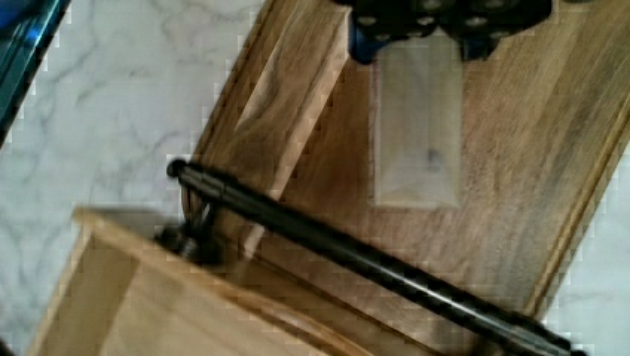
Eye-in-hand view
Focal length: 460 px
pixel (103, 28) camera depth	18.0 inches
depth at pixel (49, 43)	18.4 inches
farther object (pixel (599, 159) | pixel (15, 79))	pixel (15, 79)
